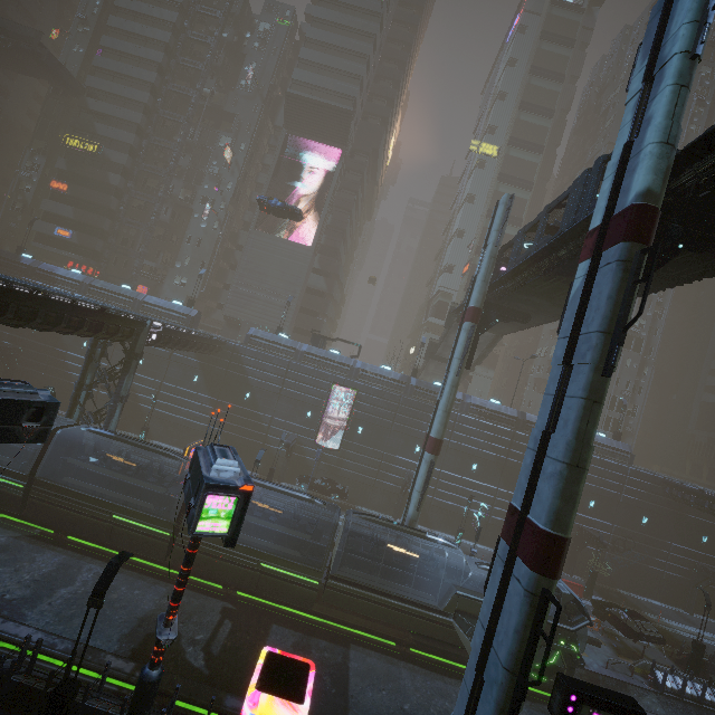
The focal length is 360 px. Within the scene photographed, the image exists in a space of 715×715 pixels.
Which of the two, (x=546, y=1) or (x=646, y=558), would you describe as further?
(x=546, y=1)

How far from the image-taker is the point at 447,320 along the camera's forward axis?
35.3 metres

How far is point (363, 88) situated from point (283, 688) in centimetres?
6055

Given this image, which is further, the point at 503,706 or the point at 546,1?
the point at 546,1

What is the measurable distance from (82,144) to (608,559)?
7978cm

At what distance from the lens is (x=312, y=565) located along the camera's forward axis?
66.8 ft

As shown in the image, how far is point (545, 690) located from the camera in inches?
766

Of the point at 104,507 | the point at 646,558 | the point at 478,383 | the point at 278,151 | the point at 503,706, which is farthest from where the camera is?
the point at 478,383

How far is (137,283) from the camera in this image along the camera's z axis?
50.2 meters

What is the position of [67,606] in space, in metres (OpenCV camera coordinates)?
(-12.94, 11.10, 15.96)

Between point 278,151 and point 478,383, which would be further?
point 478,383

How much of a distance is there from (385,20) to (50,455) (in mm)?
63869

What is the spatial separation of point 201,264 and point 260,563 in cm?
4316

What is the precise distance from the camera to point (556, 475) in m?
9.35

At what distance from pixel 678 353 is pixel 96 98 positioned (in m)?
99.8

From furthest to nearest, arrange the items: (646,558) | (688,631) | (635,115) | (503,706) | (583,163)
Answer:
1. (583,163)
2. (646,558)
3. (688,631)
4. (635,115)
5. (503,706)

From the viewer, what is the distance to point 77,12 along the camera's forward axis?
50375mm

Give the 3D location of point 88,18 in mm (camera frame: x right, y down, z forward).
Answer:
(-38118, -48104, 50719)

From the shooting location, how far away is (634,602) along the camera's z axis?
3341 centimetres

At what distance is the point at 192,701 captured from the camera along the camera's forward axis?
42.5ft

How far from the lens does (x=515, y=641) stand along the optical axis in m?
9.09

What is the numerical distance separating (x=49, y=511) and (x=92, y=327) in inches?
397

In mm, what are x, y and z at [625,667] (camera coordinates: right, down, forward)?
(16910, 19593, 22594)
